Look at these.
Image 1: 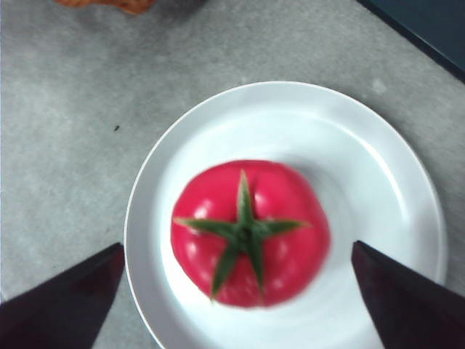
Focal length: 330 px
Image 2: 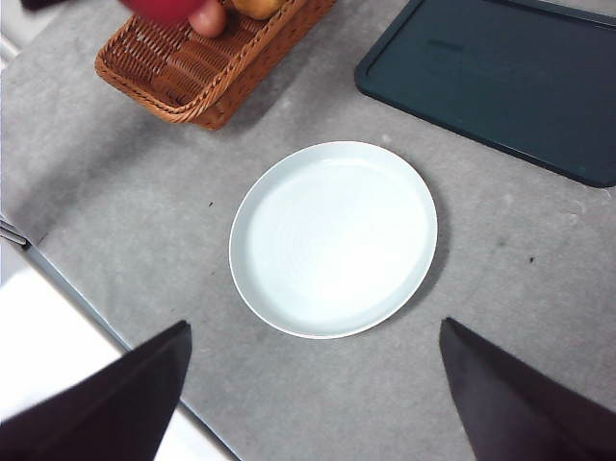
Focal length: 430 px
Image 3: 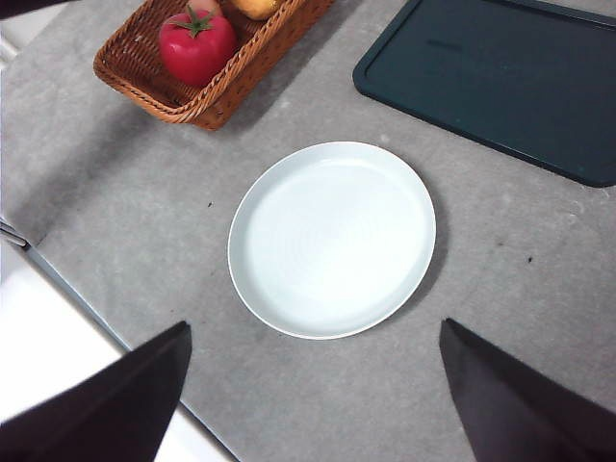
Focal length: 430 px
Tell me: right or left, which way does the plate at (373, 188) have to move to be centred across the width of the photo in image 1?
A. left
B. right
A
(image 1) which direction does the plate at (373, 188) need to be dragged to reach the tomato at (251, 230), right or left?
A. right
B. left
B
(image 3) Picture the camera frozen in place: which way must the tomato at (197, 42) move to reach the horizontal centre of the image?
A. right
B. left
A
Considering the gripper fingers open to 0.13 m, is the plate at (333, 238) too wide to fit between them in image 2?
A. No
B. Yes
B
